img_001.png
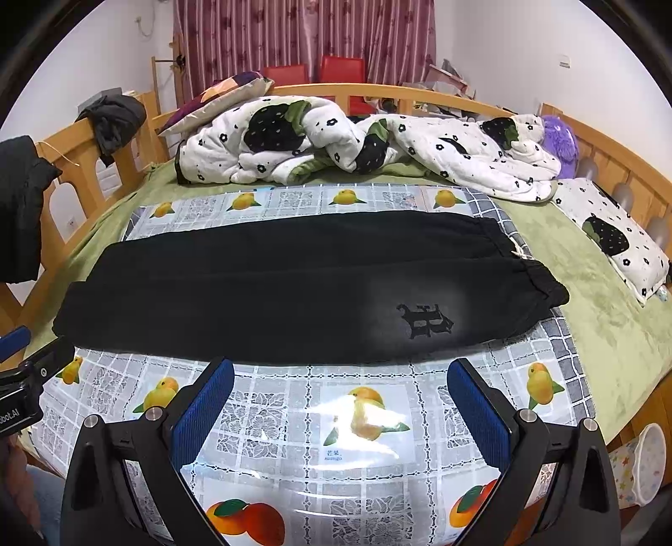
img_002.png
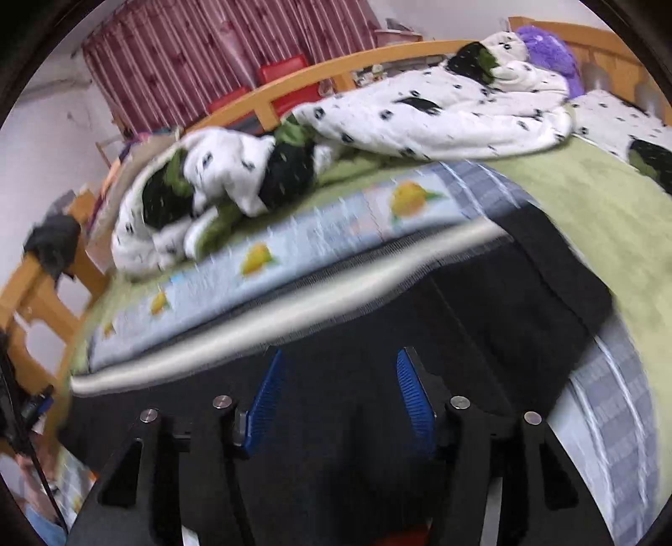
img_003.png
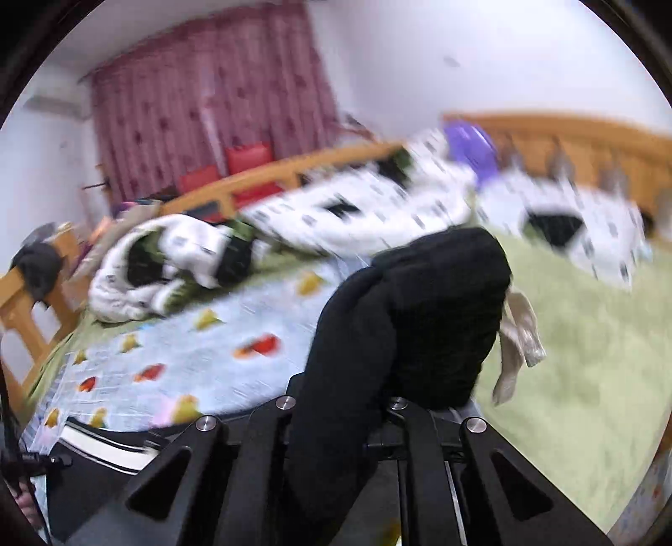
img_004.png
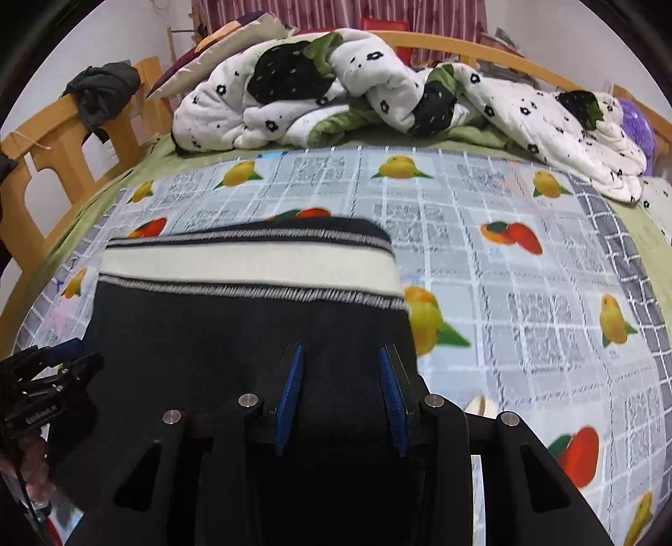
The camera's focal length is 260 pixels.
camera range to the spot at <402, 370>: 9.6 cm
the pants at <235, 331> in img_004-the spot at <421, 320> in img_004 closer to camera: The pants at <235, 331> in img_004
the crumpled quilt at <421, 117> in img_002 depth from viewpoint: 38.8 cm
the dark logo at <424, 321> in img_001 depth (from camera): 31.9 cm
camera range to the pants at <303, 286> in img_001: 35.9 cm
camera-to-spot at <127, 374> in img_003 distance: 38.7 cm
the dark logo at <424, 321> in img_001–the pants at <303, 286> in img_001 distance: 17.1 cm
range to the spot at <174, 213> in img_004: 32.6 cm
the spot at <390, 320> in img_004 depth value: 12.8 cm
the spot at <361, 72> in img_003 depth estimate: 168.3 cm
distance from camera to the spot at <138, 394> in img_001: 24.6 cm
